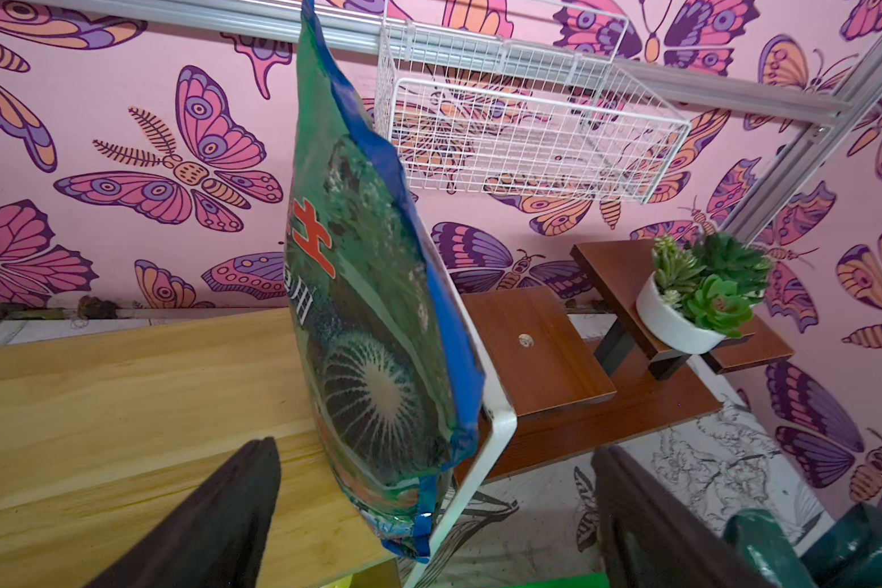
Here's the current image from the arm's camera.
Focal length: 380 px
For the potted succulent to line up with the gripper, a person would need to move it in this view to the left.
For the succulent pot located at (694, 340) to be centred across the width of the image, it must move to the left.
